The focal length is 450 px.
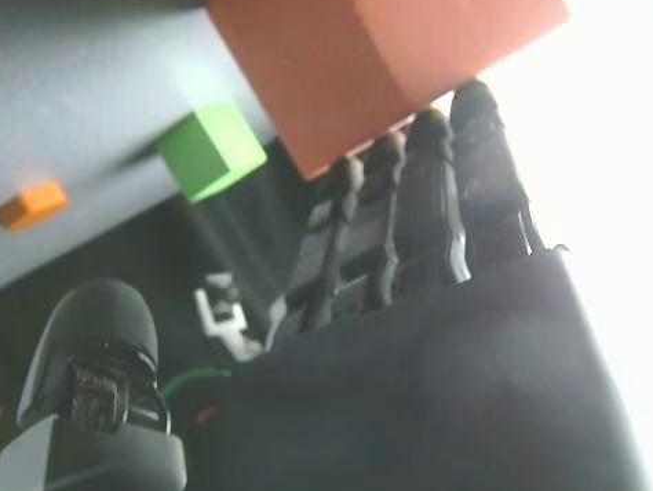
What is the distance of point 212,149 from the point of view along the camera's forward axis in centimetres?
39.5

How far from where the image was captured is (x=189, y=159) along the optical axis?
0.410 m

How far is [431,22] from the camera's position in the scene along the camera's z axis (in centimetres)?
15.5

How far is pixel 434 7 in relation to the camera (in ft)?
0.507

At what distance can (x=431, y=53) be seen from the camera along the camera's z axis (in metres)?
0.157
